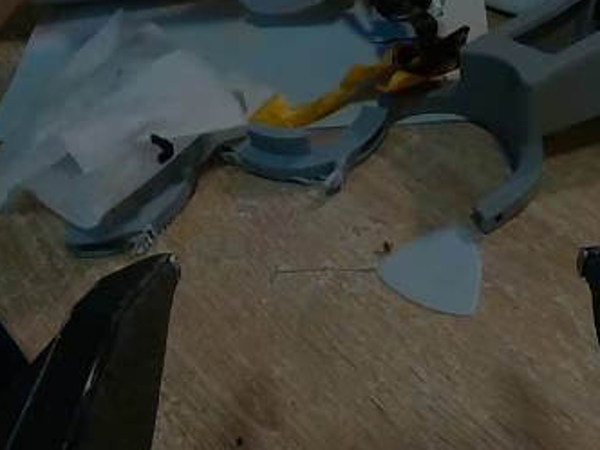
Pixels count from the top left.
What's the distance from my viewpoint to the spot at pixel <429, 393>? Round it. 0.19 m.
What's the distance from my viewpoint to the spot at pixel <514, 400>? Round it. 0.18 m.
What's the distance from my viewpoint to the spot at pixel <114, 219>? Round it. 0.23 m.
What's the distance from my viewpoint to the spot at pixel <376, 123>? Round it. 0.25 m.
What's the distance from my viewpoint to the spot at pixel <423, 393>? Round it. 0.19 m.
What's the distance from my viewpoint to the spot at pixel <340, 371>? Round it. 0.20 m.
